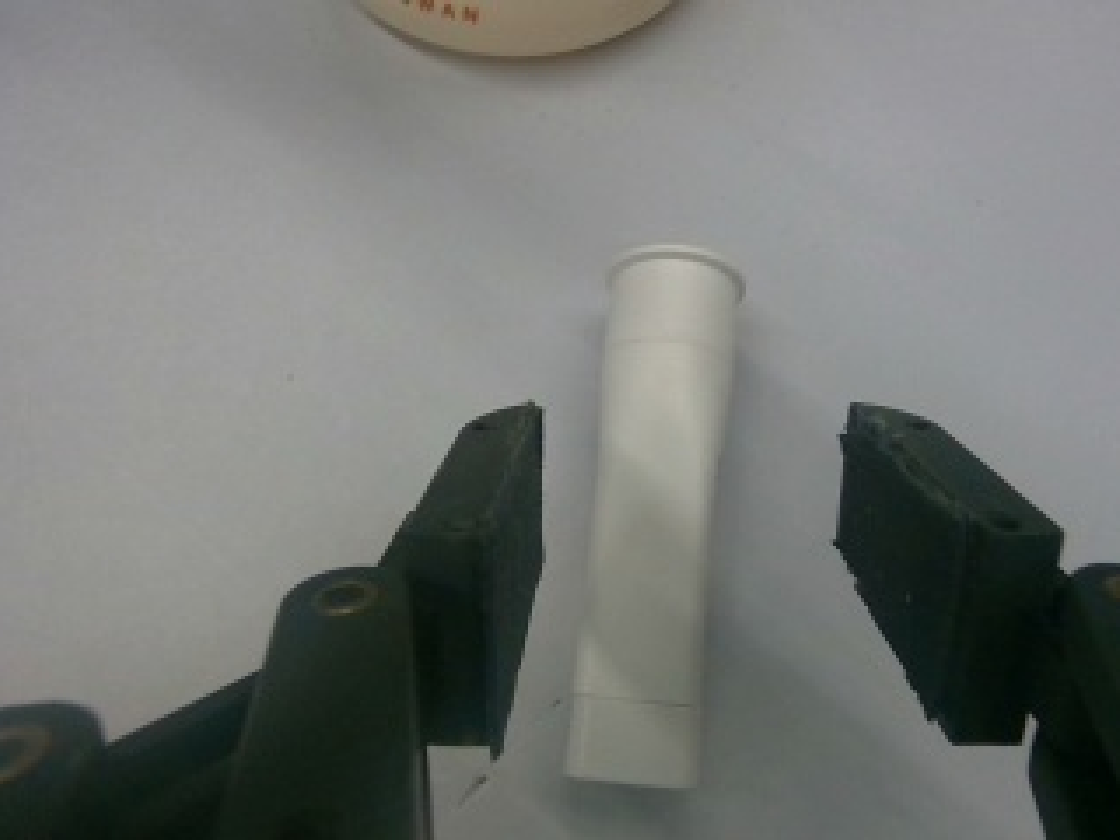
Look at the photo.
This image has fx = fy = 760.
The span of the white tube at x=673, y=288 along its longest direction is 8.8 centimeters.
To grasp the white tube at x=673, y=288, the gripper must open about 1.8 centimeters.
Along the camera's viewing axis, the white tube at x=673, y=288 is 13.2 centimeters out.
